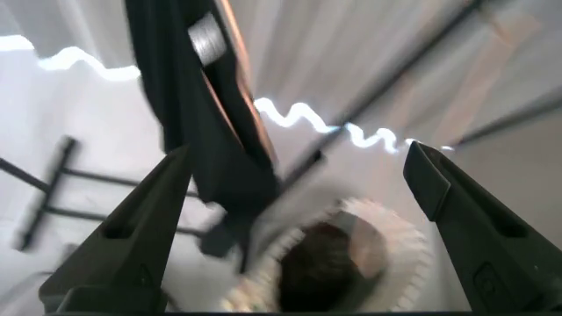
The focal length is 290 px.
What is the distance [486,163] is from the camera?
47.92 inches

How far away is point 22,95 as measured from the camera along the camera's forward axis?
1.058 metres

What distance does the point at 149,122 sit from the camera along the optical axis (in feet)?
3.831

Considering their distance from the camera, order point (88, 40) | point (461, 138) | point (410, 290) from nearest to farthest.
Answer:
1. point (410, 290)
2. point (88, 40)
3. point (461, 138)

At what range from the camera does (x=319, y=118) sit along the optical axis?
1395mm

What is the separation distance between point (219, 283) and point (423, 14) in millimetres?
1122

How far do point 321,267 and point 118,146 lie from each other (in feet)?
3.041

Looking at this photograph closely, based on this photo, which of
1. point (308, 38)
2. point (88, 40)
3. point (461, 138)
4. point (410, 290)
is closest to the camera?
point (410, 290)

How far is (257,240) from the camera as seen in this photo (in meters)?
1.110

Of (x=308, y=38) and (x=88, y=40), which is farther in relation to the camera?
(x=88, y=40)

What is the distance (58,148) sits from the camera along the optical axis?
1.034 meters

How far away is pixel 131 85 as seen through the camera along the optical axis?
1.200 meters

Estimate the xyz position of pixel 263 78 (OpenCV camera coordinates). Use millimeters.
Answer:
(-60, -319, 1133)

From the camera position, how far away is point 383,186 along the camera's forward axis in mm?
1383

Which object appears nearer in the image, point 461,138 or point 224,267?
point 224,267

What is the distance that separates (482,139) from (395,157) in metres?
0.383

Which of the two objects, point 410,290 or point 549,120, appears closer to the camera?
point 410,290

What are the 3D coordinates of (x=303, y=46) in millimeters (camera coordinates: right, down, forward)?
(85, -388, 984)

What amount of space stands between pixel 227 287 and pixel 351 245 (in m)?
0.482

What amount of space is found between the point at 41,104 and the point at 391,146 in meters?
1.562

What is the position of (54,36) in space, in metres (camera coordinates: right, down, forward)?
(-0.897, -0.489, 1.115)

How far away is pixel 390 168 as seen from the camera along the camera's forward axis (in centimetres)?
142.9

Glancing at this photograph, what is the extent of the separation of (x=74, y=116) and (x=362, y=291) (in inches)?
48.65
